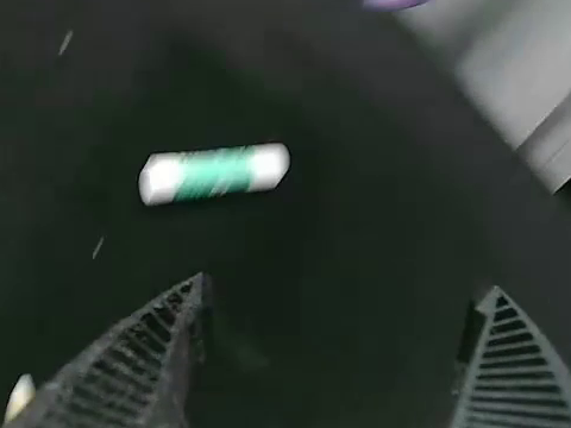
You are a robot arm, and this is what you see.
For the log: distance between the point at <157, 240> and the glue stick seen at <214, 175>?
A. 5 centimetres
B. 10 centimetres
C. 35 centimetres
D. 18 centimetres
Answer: A
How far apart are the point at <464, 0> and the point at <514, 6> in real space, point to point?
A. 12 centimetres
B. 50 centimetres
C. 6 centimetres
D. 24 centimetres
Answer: C
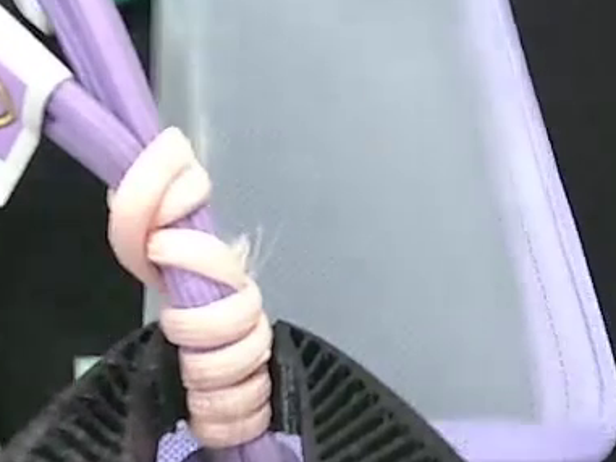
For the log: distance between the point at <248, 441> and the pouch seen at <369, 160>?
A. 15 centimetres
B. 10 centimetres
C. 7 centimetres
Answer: A
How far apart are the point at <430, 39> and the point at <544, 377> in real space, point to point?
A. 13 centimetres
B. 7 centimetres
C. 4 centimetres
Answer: A
